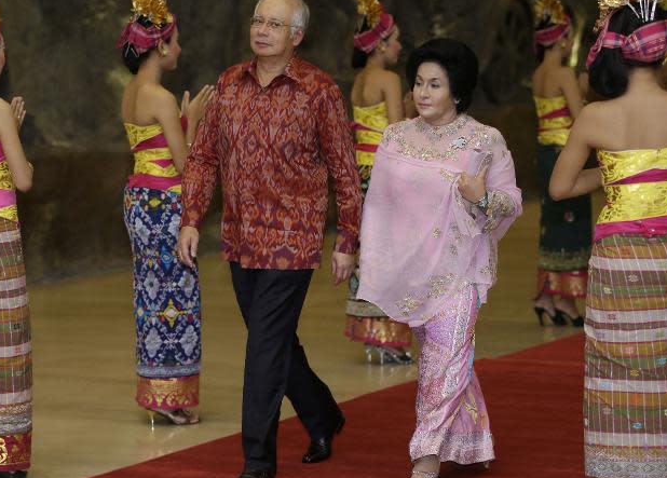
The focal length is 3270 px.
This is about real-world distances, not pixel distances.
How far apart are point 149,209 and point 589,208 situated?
5.27m

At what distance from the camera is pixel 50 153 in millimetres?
22255

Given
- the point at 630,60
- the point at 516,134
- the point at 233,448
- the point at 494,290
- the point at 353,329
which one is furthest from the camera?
the point at 516,134

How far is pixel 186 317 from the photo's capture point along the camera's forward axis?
1319cm

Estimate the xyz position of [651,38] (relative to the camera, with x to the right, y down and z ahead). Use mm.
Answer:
(882, -557, 9080)

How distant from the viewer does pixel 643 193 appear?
9.14 metres

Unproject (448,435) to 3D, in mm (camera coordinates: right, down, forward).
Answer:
(376, 642, 10700)

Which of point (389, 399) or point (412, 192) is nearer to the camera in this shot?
point (412, 192)

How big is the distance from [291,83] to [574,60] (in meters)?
26.1

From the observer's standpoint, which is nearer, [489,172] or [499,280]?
[489,172]

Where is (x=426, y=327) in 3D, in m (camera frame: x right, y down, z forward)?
(0.31, 0.29, 10.70)

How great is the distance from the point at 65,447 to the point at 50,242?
33.1 ft

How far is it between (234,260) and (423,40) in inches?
843

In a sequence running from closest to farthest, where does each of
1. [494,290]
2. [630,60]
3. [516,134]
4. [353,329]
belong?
[630,60] → [353,329] → [494,290] → [516,134]

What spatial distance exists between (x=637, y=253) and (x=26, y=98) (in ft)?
44.4

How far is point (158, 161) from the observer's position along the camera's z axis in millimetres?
13105

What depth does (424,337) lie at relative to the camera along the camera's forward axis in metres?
10.8

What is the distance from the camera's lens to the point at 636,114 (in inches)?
357

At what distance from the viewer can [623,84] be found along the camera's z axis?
917 cm

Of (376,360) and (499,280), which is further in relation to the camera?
(499,280)

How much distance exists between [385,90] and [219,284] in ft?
22.8

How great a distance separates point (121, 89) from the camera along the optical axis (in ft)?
78.4

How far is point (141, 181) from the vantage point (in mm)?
13183
